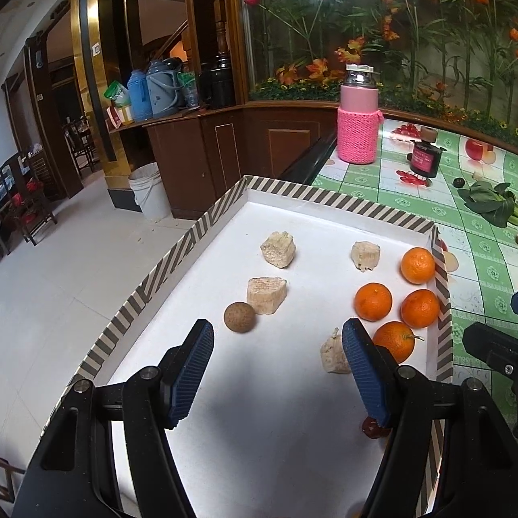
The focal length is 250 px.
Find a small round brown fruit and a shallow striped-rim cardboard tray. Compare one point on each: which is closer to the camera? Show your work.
Small round brown fruit: at (240, 317), depth ≈ 16.9 cm
Shallow striped-rim cardboard tray: at (177, 256), depth ≈ 19.5 cm
Comparison: 16.9 < 19.5
Closer: small round brown fruit
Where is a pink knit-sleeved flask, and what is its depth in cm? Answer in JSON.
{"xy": [358, 115], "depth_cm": 35.0}
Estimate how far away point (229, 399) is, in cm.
14.3
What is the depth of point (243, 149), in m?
1.336
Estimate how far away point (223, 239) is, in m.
0.250
